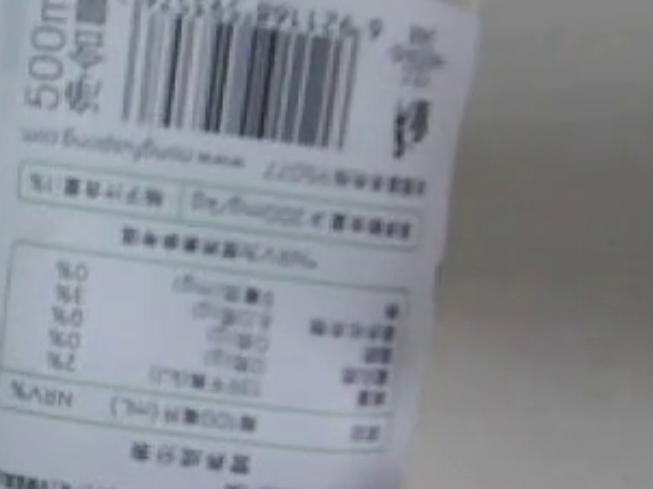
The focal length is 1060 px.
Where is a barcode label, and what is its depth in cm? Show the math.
Location: (241, 78)
Opposite edges: (127, 63), (353, 91)
Size in the image = √((353 − 127)² + (91 − 63)²) = 228 px
Actual size ≈ 2.5 cm
Depth = focal length × actual size ÷ size in the image = 1060 × 2.5 ÷ 228 = 11.6 cm
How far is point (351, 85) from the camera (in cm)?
11.8
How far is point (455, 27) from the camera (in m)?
0.12
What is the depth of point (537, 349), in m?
0.19
